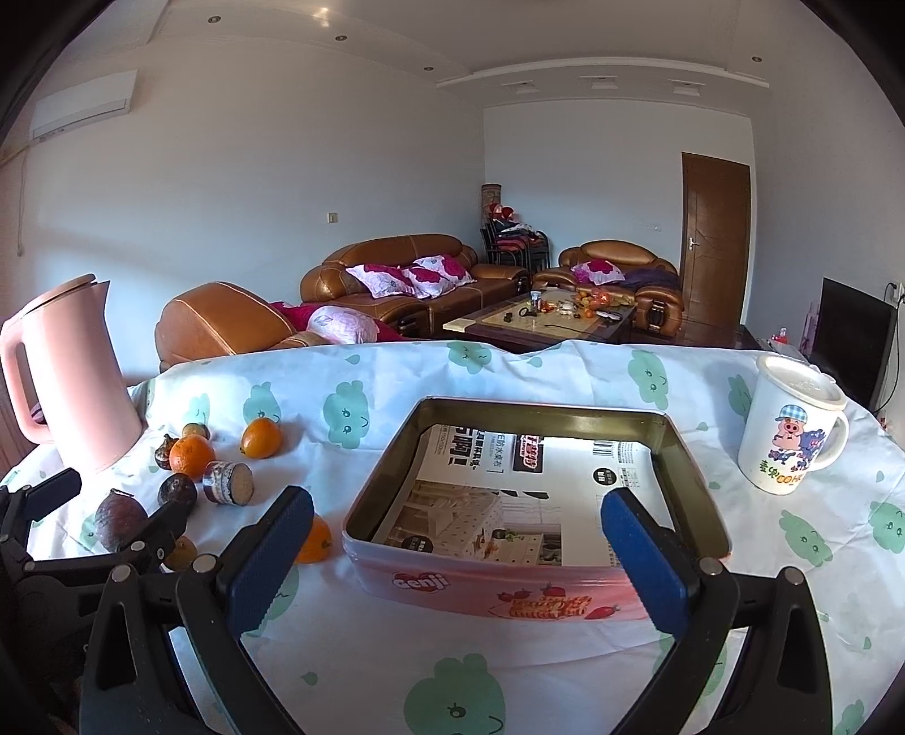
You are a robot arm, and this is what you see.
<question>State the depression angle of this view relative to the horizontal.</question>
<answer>Approx. 24 deg</answer>
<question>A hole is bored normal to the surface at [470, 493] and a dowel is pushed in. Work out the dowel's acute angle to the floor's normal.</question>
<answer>Approx. 0 deg</answer>
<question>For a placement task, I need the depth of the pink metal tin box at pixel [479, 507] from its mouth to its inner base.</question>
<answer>Approx. 4.4 centimeters</answer>
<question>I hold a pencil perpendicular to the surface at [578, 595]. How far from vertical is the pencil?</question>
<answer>Approx. 86 deg</answer>
